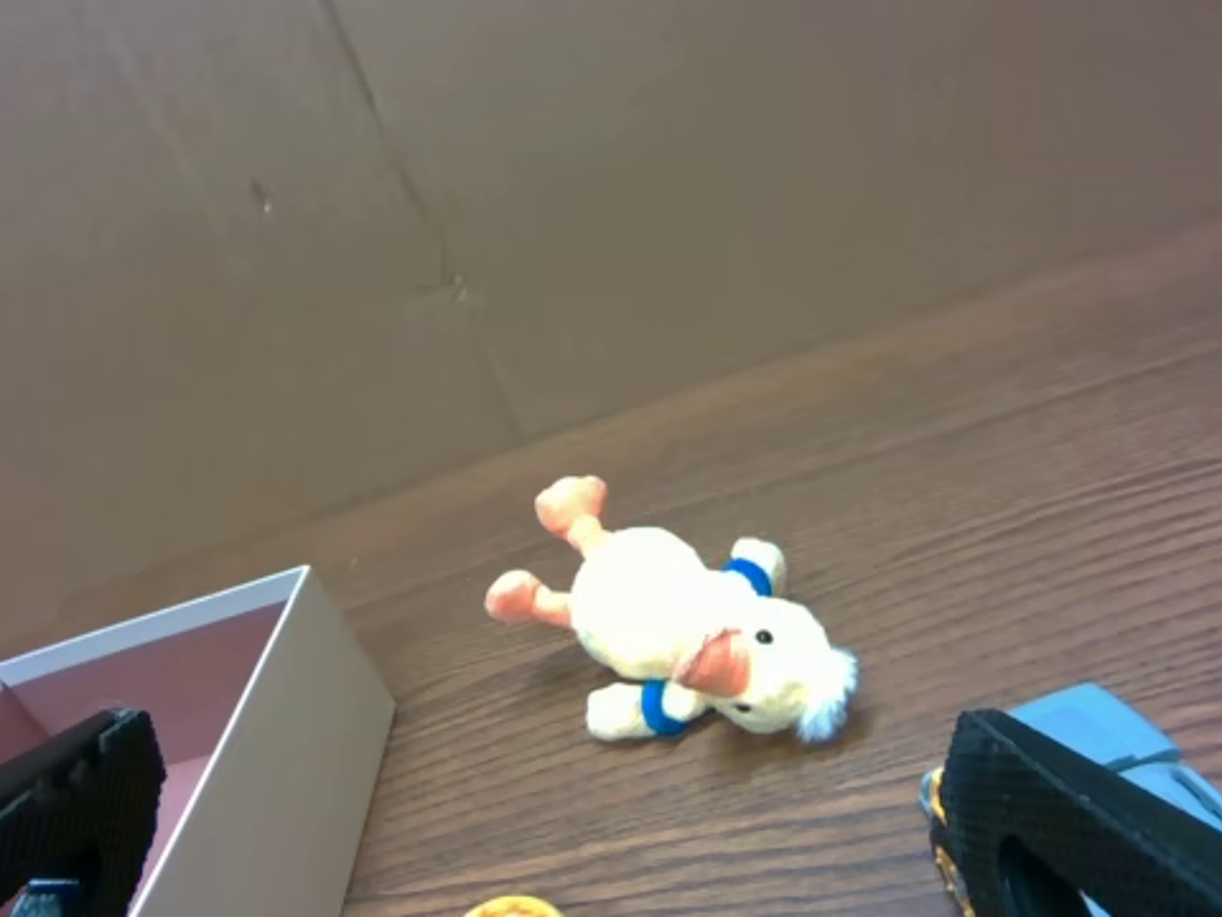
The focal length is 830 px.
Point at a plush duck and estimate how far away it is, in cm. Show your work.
Pixel: (686, 635)
Edge pixels: (505, 573), (848, 701)
Span in the image = √((848 - 505)² + (701 - 573)²) = 366 px
Actual span ≈ 15.3 cm
Distance = focal length × actual span / span in the image = 830 × 15.3 / 366 = 34.7 cm
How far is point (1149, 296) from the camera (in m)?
0.493
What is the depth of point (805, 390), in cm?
55.4
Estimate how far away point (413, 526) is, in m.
0.603
